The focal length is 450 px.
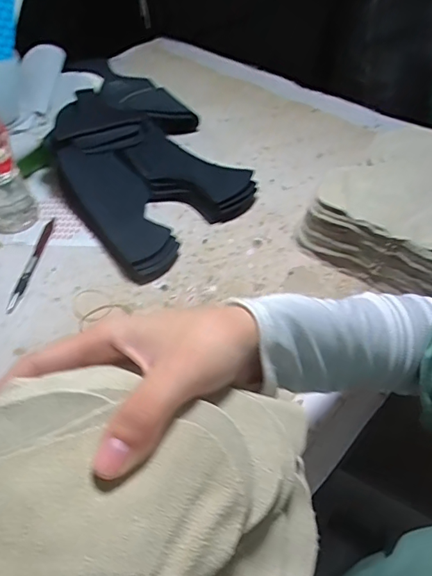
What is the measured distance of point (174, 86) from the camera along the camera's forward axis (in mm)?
797

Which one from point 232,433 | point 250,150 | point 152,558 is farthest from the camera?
point 250,150

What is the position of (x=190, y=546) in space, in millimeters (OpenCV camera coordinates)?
(-10, 99, 161)

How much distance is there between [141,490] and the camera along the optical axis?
0.16 m

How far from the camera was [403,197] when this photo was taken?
0.48m

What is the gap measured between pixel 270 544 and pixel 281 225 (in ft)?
1.38

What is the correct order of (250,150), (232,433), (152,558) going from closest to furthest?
(152,558), (232,433), (250,150)

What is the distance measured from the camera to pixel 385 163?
1.740 ft

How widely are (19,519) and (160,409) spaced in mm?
63

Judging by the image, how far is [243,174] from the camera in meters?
0.58

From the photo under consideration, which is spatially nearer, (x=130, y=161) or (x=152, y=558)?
(x=152, y=558)

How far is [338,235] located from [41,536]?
413 millimetres

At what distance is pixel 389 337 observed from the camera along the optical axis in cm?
30.8

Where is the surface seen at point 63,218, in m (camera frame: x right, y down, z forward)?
(-0.198, -0.088, 0.576)

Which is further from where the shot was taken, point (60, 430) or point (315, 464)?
point (315, 464)

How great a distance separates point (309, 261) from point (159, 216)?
20.1cm

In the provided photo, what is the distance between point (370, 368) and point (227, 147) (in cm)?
46.2

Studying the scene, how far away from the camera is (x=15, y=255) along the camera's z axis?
20.69 inches

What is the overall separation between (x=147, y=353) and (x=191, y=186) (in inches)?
15.82

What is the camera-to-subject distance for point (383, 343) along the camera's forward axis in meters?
0.30

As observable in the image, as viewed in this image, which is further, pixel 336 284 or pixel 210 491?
pixel 336 284

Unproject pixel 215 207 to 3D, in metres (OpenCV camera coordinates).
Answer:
(-0.002, -0.095, 0.552)

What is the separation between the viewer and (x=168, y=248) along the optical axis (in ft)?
1.69
